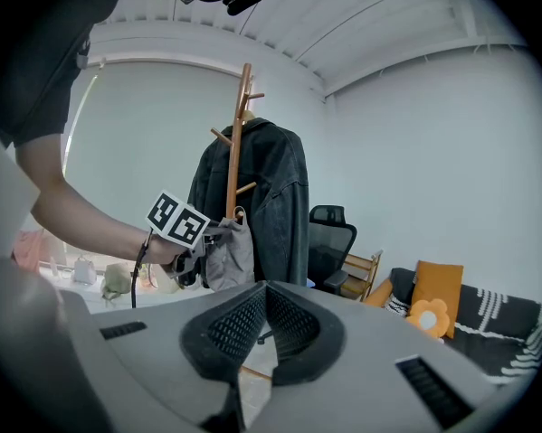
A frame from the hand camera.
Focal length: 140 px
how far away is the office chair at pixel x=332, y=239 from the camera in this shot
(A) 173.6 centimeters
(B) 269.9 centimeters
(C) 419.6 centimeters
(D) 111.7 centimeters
D
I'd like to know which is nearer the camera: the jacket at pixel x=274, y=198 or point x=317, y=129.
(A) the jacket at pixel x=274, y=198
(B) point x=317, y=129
A
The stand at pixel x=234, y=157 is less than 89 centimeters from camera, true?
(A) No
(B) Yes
B
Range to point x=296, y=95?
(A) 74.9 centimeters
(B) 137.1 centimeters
B
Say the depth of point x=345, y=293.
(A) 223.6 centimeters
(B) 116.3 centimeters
B
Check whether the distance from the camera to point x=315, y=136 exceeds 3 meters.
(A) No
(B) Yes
A
